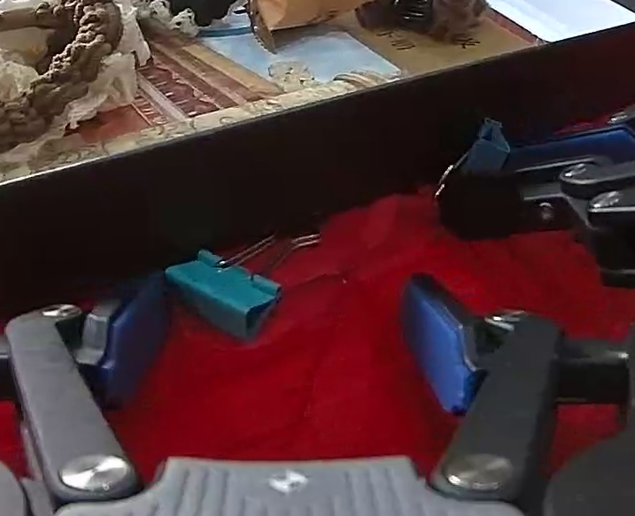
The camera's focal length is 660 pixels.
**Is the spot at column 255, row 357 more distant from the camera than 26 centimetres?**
No.

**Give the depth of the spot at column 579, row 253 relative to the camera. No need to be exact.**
19 centimetres.

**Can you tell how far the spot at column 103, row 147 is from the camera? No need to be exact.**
20 centimetres.

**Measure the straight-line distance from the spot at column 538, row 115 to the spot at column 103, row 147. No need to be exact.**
15 centimetres.

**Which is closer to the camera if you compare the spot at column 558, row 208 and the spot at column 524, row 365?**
The spot at column 524, row 365.

